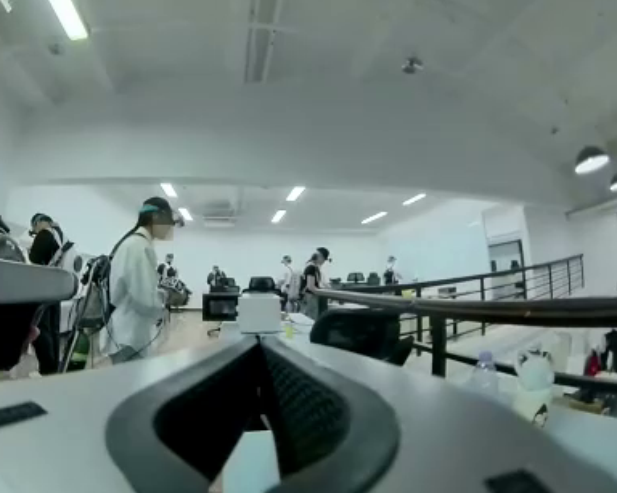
Prompt: The spot at pixel [219, 220] is how far from the camera? A rough figure will do. Use a full sentence.
Response: The distance from the camera to the spot at pixel [219, 220] is 5.2 meters.

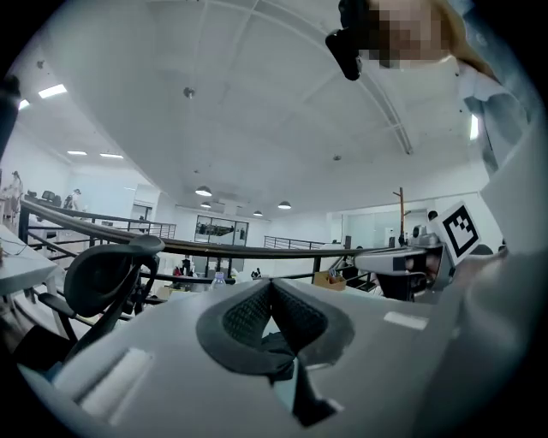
Prompt: The spot at pixel [276, 164] is how far from the camera? A rough figure will do. Use a full sentence.
Response: The distance from the camera to the spot at pixel [276, 164] is 4.5 meters.

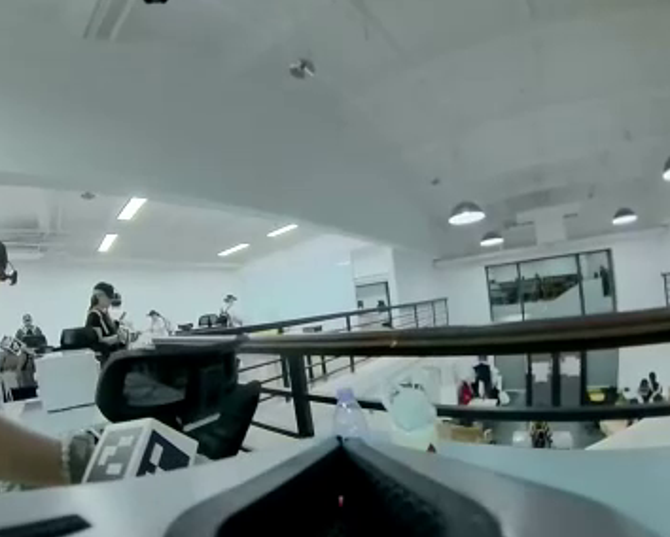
Prompt: The spot at pixel [445, 138] is how far from the camera? A rough figure will do. Use a full sentence.
Response: The distance from the camera to the spot at pixel [445, 138] is 4.1 meters.

